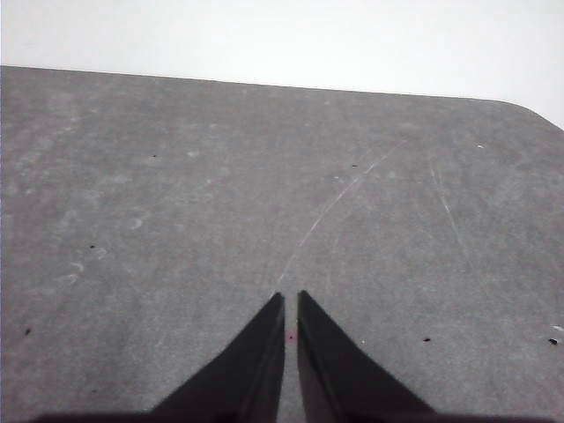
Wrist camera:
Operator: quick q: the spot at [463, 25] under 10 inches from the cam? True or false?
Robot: False
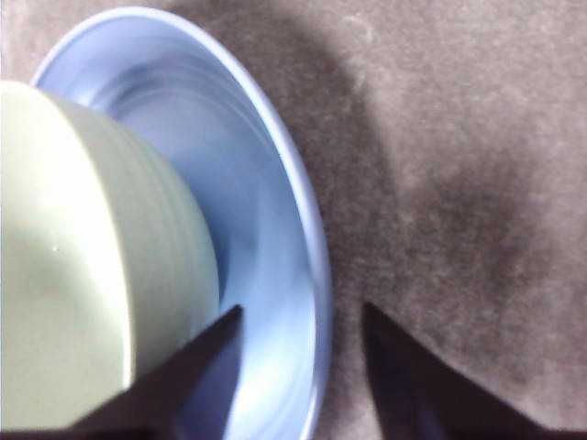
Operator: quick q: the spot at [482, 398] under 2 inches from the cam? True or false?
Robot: False
